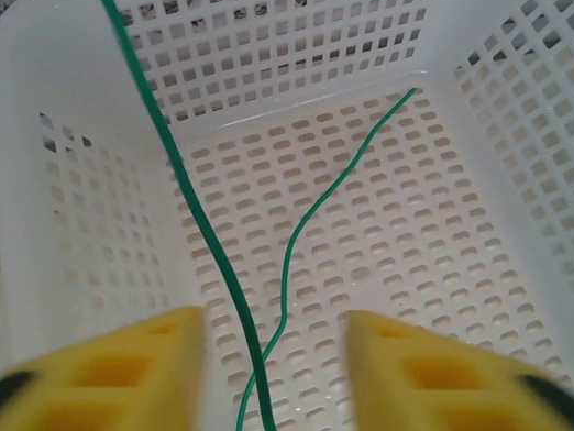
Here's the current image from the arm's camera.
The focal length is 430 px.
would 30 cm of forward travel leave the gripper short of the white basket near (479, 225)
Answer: No
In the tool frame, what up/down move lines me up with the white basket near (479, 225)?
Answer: 6.5 cm down
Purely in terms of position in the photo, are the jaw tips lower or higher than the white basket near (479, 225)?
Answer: Lower
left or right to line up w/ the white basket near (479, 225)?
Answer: right
